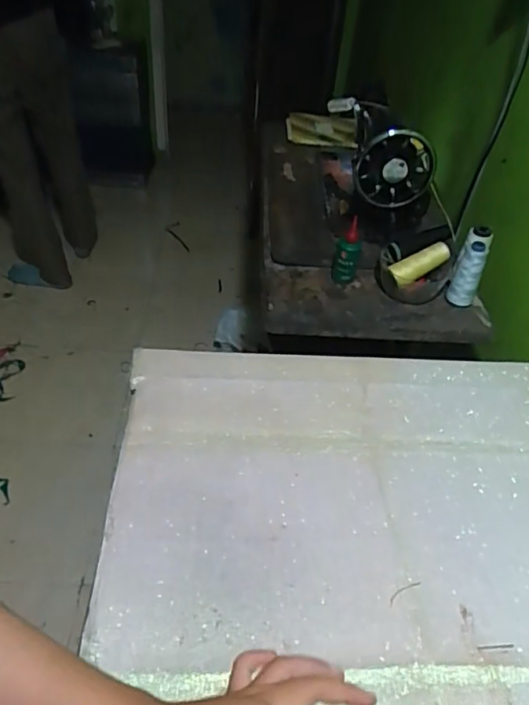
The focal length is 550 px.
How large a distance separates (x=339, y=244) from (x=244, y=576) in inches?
23.36

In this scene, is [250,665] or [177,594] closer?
[250,665]

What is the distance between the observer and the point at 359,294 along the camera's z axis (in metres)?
0.967

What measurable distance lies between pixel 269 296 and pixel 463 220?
1.398 ft

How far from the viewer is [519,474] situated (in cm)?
68.9

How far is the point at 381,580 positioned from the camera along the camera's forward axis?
22.75 inches

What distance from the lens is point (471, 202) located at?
103.5 centimetres

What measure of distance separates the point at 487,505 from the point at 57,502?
1.136 metres

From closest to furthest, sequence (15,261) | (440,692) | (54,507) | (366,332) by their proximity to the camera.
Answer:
(440,692) → (366,332) → (54,507) → (15,261)

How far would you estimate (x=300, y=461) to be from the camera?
2.265ft

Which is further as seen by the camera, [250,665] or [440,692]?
[440,692]

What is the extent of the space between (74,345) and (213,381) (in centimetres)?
123.1

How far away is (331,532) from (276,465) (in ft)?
0.352

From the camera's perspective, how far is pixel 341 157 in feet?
4.104

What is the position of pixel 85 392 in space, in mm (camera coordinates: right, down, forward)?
(-561, 125, 1728)

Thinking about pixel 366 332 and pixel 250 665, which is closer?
pixel 250 665

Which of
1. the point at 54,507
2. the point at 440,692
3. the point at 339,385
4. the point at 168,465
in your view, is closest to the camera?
the point at 440,692

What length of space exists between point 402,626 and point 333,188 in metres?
0.866

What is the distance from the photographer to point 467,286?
2.995 feet

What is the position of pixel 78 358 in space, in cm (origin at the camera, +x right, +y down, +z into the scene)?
(-61.5, 1.9, 182.1)

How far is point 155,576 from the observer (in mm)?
567

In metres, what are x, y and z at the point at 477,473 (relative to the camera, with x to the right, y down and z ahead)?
(0.267, 0.151, 0.690)

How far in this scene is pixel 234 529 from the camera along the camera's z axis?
0.613 meters
